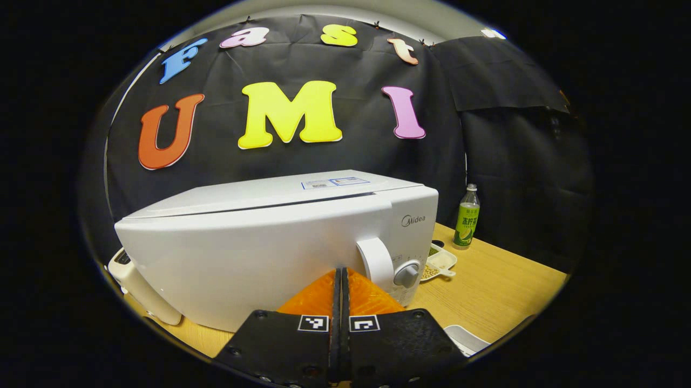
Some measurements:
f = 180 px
**The point at (465, 149) or the point at (364, 225), which one's closer?
(A) the point at (364, 225)
(B) the point at (465, 149)**
(A)

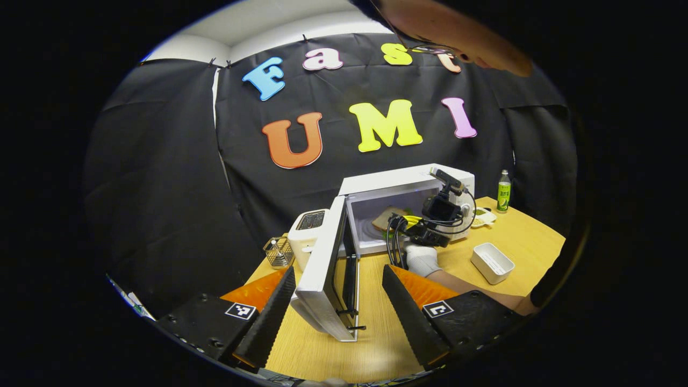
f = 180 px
**The swung-out microwave door at (328, 274) or the desk at (376, 322), which one's closer?
(A) the desk
(B) the swung-out microwave door**
(B)

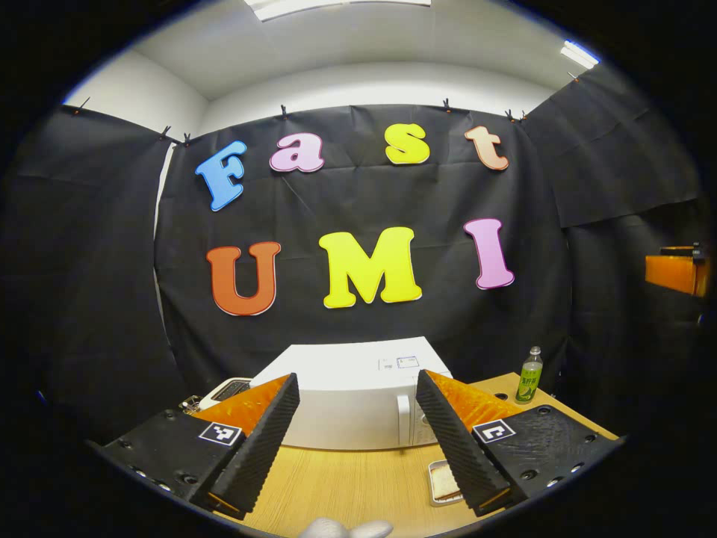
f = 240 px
**The white microwave at (341, 400) or the green bottle at (529, 374), which one's closer?
(A) the green bottle
(B) the white microwave**
(B)

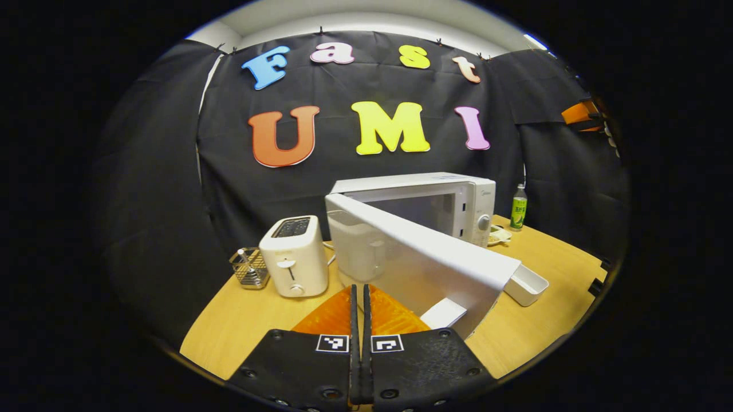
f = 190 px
**The point at (315, 332) or the point at (233, 323), which one's closer?
(A) the point at (233, 323)
(B) the point at (315, 332)**
(B)

